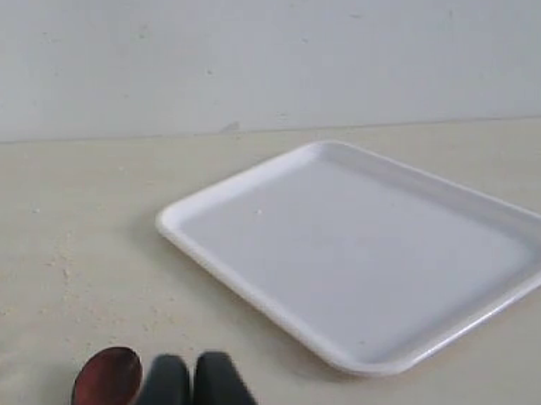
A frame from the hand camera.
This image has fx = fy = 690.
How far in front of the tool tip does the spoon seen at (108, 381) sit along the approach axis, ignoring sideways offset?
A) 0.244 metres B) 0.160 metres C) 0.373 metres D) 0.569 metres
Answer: A) 0.244 metres
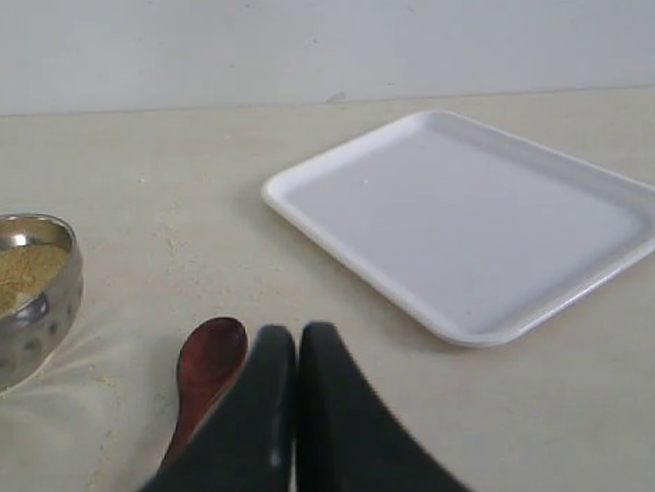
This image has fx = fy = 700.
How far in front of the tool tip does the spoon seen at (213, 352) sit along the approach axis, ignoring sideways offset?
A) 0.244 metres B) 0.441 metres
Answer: A) 0.244 metres
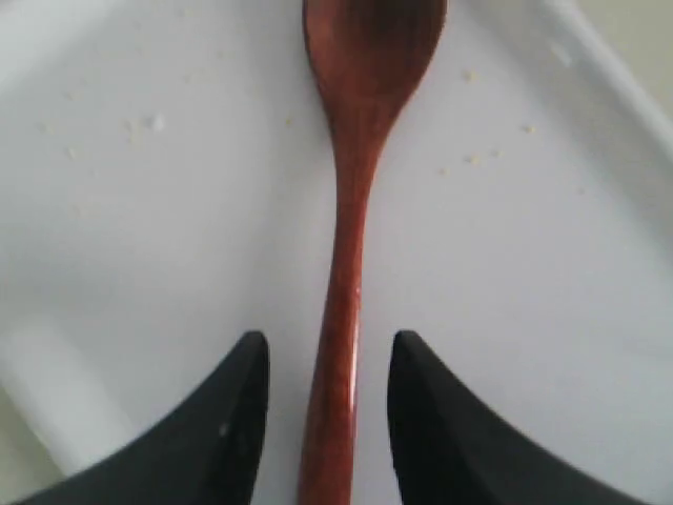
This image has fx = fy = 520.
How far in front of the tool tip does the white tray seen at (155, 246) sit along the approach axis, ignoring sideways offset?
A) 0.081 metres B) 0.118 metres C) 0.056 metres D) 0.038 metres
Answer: D) 0.038 metres
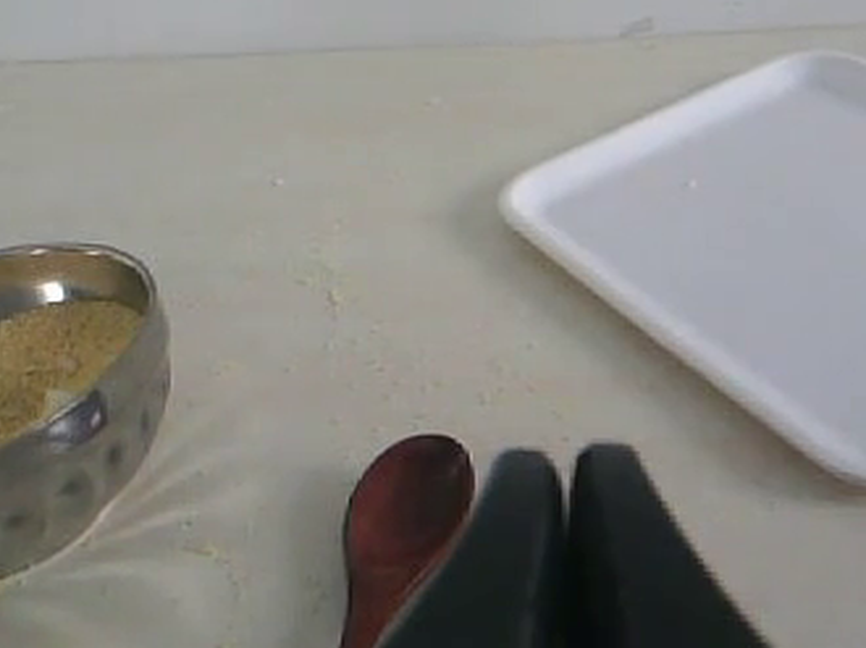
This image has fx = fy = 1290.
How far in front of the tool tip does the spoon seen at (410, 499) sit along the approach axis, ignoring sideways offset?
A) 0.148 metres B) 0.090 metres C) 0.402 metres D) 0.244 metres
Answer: D) 0.244 metres
